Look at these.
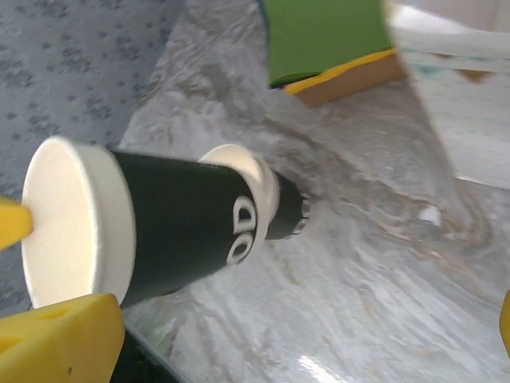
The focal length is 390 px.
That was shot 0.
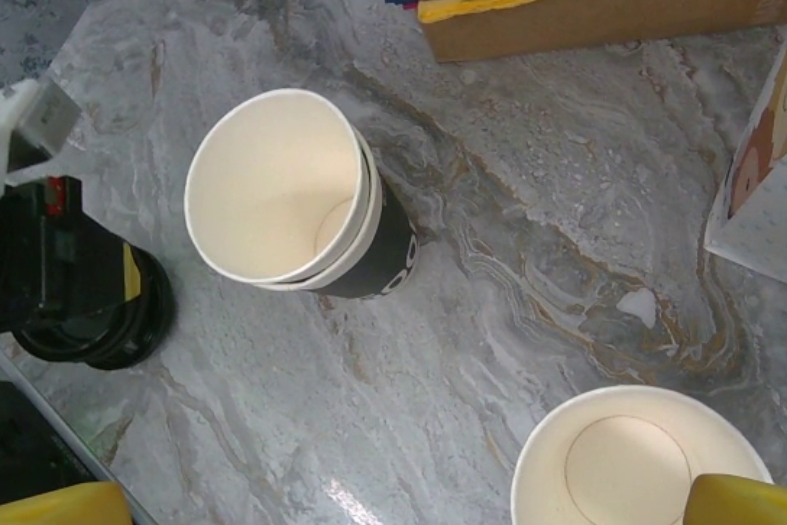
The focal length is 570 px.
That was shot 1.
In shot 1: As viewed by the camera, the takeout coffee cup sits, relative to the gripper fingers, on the right.
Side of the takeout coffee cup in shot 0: left.
